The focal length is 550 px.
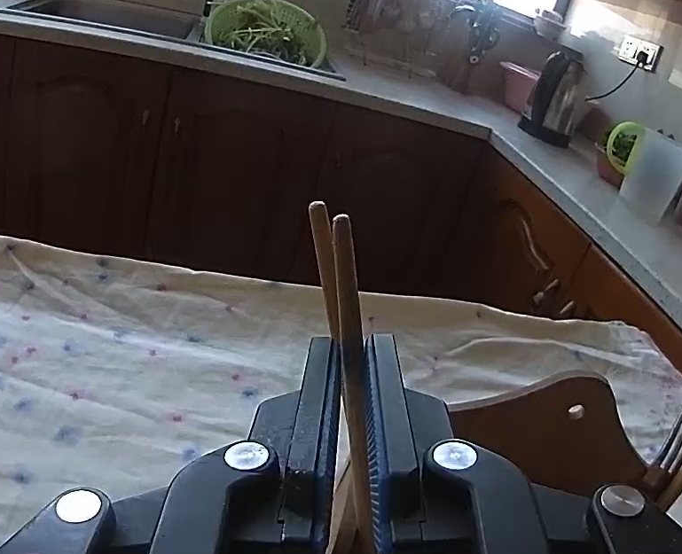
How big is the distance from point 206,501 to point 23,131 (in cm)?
122.2

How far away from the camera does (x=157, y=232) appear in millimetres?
1226

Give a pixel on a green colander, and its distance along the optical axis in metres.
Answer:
(266, 35), 1.255 metres

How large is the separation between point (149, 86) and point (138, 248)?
39.4cm

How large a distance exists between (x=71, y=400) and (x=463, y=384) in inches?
12.52

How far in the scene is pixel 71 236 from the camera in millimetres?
1188

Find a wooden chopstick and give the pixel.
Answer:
[346, 305]

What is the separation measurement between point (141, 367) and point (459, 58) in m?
1.419

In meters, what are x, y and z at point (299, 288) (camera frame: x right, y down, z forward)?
(-0.036, 0.010, 0.478)

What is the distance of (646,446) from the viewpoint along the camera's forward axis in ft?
1.493

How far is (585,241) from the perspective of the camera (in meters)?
0.871

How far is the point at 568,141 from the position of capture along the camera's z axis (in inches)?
51.42

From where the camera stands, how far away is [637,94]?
4.699ft

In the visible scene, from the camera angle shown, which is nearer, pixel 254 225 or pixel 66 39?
pixel 66 39

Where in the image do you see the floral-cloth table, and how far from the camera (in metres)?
(18, 394), 0.313 metres

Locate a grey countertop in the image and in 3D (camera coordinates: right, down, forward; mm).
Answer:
(417, 101), at (177, -404, 1215)

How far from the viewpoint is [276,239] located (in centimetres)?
128.7

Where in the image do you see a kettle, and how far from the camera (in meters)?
[554,97], 1.255 meters

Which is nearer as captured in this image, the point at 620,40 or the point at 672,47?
the point at 672,47

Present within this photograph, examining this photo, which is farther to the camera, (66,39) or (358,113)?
(358,113)

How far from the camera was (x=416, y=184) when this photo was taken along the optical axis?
1264 mm

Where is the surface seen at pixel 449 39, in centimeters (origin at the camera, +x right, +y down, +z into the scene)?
(31.8, -68.8, 146.9)
